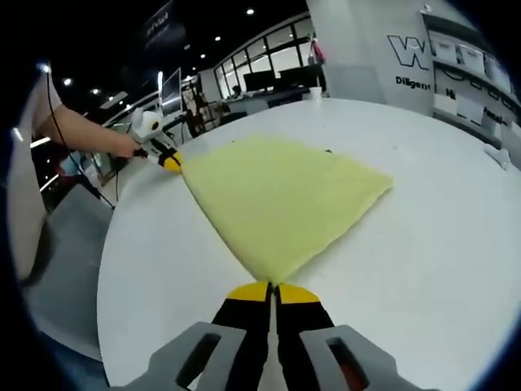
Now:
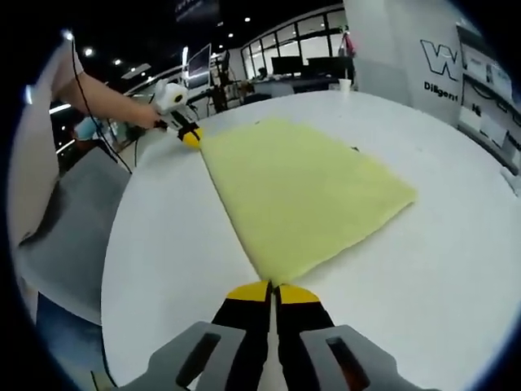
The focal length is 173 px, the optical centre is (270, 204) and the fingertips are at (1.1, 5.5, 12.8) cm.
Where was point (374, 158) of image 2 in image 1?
[348, 157]
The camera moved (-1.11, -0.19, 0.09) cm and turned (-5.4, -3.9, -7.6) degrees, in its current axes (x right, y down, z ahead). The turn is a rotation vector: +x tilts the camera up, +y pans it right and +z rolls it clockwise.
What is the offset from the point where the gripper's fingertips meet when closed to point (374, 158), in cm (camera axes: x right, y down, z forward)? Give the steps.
In image 1: (348, 157)
Lens distortion: too large to triangulate
Estimated depth ≈ 23.3 cm
Right of the camera ≈ 16.7 cm
Down from the camera ≈ -7.4 cm
From the fingertips = (right, down, depth) − fingertips = (16.7, -7.4, 23.3) − (1.1, 5.5, 12.8) = (15.6, -12.9, 10.5) cm
Would closing now pinch that exact spot? no
